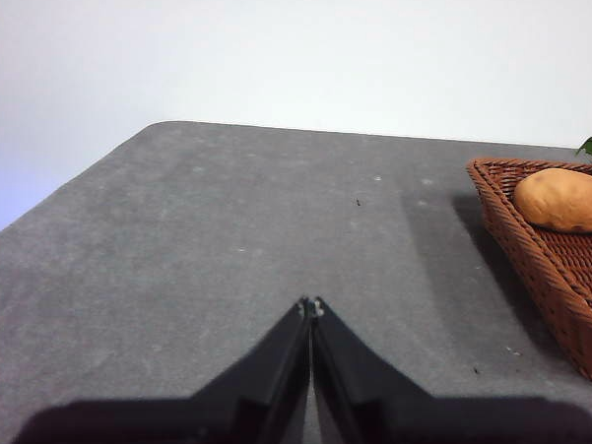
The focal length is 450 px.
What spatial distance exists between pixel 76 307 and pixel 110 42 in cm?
51.4

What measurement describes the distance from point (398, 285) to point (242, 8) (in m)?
0.497

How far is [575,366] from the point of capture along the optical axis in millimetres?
299

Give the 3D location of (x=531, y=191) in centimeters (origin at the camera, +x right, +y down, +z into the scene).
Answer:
(23.1, -3.0, 43.4)

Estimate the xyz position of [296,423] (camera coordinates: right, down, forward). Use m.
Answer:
(0.000, 0.048, 0.107)

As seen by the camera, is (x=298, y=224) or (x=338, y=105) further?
(x=338, y=105)

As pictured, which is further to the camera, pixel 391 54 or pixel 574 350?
pixel 391 54

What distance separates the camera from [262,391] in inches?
3.17

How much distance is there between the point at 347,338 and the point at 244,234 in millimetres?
338

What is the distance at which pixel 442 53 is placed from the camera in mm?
678

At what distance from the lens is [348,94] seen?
0.713 meters

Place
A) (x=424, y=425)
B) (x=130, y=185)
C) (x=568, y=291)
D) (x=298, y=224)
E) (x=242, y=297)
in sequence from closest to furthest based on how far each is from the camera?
(x=424, y=425)
(x=568, y=291)
(x=242, y=297)
(x=298, y=224)
(x=130, y=185)

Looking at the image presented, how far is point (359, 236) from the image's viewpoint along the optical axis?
0.444 meters

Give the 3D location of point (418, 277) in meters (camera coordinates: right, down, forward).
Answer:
(0.106, 0.048, 0.386)

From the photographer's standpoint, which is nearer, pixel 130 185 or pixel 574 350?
pixel 574 350

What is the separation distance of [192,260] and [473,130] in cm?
54.3

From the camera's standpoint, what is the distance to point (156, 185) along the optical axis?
0.525 m

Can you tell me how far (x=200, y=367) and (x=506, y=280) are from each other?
0.269 meters

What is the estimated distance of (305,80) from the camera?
0.706 meters

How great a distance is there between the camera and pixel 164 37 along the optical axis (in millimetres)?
690

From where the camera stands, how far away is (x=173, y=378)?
10.95 inches

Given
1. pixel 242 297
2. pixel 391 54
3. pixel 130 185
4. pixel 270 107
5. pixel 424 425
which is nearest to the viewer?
pixel 424 425

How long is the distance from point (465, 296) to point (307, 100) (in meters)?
0.456
